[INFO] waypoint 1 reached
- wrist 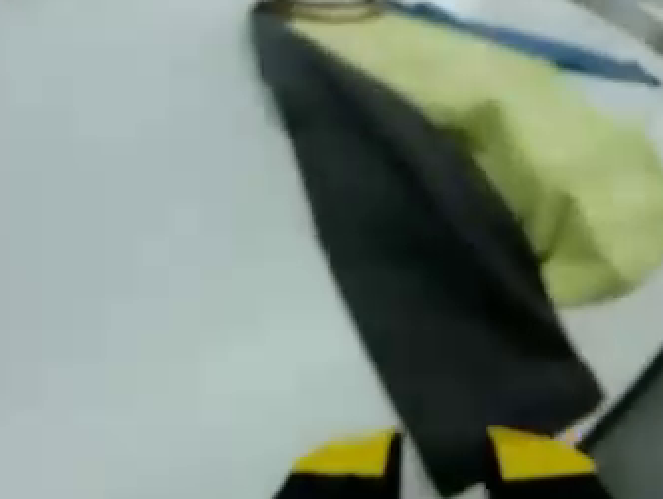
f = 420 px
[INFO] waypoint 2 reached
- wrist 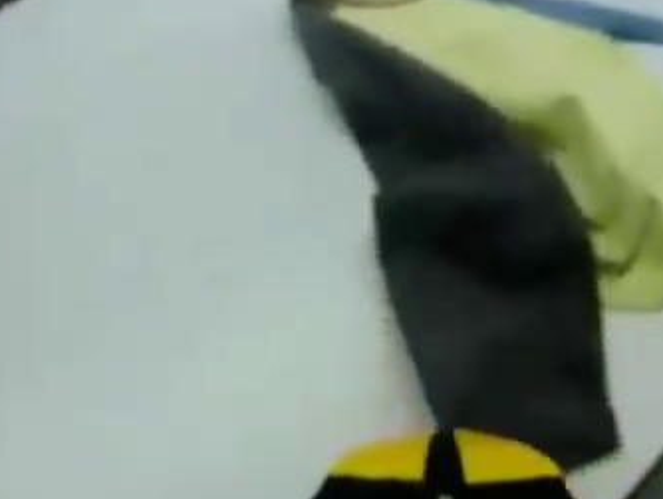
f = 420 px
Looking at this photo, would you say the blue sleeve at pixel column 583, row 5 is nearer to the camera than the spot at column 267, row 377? no
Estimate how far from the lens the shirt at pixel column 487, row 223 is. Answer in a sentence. The shirt at pixel column 487, row 223 lies at roughly 17.5 centimetres from the camera.
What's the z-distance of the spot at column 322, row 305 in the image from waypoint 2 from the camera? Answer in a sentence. The picture puts the spot at column 322, row 305 in the image from waypoint 2 at a depth of 17.8 centimetres.
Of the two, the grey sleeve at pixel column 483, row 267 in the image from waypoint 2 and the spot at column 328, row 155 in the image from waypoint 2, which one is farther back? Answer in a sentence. Of the pair the grey sleeve at pixel column 483, row 267 in the image from waypoint 2 and the spot at column 328, row 155 in the image from waypoint 2, the one farther out is the spot at column 328, row 155 in the image from waypoint 2.
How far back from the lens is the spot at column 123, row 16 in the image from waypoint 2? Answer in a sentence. From where the picture was taken, the spot at column 123, row 16 in the image from waypoint 2 is about 41.4 centimetres away.
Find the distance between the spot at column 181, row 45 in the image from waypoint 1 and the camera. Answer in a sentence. The camera is separated from the spot at column 181, row 45 in the image from waypoint 1 by 33.8 centimetres.
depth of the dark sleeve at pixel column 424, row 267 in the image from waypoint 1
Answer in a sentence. The z-distance from the camera to the dark sleeve at pixel column 424, row 267 in the image from waypoint 1 is 18.6 centimetres.
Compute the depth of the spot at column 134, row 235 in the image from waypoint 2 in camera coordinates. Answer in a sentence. The spot at column 134, row 235 in the image from waypoint 2 appears at a camera distance of 20.8 centimetres.
